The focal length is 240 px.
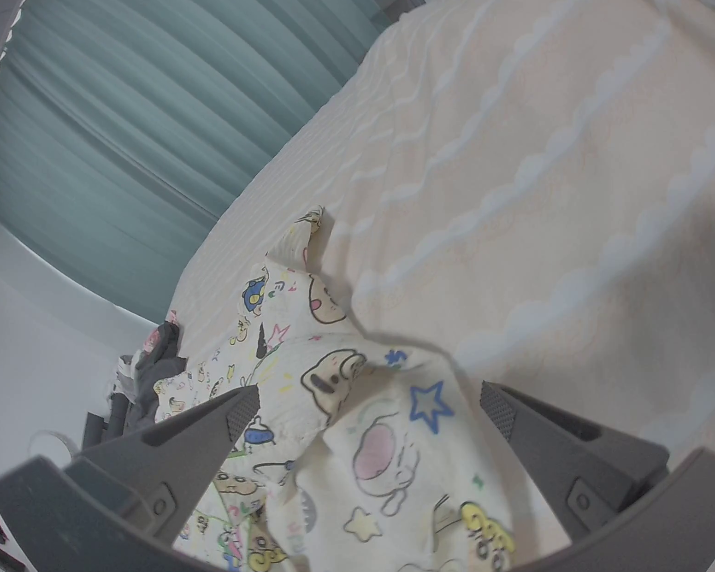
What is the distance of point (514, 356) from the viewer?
0.325ft

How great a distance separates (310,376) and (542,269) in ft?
0.44

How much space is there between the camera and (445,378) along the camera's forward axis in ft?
0.37

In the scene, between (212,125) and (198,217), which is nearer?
(212,125)

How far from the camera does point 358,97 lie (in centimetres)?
45.6

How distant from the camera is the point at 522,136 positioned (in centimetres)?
12.4

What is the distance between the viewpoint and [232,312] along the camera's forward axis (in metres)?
0.37

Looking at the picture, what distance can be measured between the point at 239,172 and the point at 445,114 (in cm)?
148.3

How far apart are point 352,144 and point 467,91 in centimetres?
21.5

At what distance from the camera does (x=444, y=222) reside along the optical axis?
160 mm

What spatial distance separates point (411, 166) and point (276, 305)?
17.8 cm

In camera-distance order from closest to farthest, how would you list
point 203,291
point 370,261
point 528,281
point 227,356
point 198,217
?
point 528,281
point 370,261
point 227,356
point 203,291
point 198,217

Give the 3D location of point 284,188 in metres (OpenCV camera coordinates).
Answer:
(-0.171, -0.224, 0.517)

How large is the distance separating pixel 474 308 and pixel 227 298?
0.43 m

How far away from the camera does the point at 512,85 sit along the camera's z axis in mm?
124

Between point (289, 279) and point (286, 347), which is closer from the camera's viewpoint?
point (286, 347)

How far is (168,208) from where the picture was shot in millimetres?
1323

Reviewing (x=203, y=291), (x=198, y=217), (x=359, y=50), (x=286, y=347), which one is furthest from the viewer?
(x=198, y=217)

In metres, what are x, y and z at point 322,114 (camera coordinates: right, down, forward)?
(-0.126, -0.602, 0.718)

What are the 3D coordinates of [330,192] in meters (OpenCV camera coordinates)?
(-0.038, -0.130, 0.317)

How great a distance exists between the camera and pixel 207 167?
1.22m

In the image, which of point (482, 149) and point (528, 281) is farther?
point (482, 149)

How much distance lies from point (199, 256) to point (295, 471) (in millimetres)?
1270
